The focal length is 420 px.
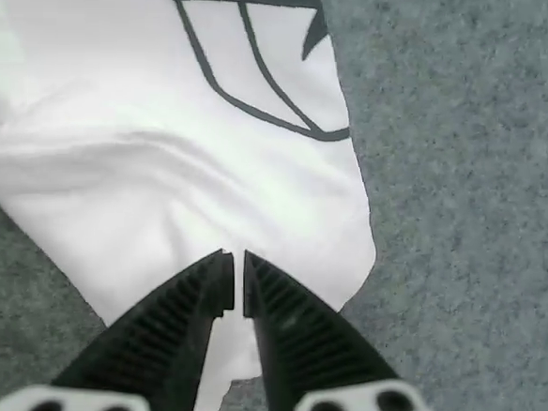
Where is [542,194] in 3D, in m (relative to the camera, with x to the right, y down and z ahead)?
(0.141, -0.006, 0.230)

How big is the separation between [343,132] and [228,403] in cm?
14.0

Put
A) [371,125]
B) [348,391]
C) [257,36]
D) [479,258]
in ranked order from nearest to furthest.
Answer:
[348,391]
[257,36]
[371,125]
[479,258]

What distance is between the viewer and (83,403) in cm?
7.3

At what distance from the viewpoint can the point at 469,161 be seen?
21.0 centimetres

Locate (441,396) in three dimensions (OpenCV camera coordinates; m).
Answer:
(0.096, 0.110, 0.248)

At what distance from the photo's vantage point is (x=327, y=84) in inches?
7.03

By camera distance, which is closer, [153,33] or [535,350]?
[153,33]

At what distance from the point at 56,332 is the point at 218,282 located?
0.097 metres

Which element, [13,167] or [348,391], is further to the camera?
[13,167]

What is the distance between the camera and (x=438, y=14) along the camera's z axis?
0.185m

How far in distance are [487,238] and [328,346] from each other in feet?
0.548

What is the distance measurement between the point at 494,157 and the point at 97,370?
20.2 centimetres

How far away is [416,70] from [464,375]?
175 mm

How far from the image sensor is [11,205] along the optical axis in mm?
152

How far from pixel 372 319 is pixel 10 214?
0.556 feet

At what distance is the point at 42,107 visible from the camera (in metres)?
0.147

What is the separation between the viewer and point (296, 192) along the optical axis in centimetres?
18.4

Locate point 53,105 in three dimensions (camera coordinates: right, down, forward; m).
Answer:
(-0.077, -0.035, 0.148)

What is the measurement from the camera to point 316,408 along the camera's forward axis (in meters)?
0.075

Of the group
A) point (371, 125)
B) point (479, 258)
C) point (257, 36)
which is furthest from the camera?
point (479, 258)

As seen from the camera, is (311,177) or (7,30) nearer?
(7,30)

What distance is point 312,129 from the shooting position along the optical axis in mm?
182
